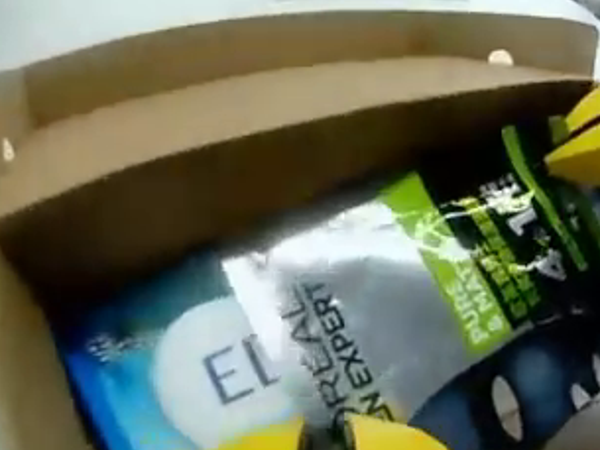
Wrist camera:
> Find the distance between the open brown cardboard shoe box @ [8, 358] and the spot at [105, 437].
~4.5 cm
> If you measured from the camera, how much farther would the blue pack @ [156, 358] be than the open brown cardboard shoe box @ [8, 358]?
~4.8 cm
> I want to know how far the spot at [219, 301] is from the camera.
~13.6 cm
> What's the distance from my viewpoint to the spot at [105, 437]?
~10.4 cm
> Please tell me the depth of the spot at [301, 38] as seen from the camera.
~26.0 cm
